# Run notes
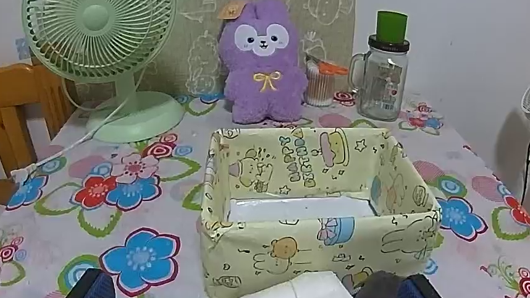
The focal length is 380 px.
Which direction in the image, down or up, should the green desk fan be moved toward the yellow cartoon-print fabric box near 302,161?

down

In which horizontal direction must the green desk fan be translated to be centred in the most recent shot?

right

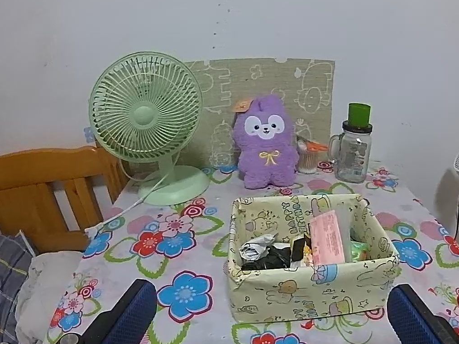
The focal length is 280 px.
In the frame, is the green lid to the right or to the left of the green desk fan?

right

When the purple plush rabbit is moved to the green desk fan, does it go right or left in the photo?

left

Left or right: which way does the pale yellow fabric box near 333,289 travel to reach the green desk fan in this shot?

left

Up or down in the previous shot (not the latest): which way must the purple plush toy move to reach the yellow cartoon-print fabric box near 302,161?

down

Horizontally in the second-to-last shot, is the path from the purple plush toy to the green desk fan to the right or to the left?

left

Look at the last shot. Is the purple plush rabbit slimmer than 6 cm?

no

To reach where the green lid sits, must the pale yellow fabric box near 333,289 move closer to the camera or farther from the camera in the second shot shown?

farther

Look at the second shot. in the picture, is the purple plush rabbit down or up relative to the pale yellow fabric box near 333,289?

up

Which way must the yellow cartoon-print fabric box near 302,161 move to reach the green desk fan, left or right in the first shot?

left

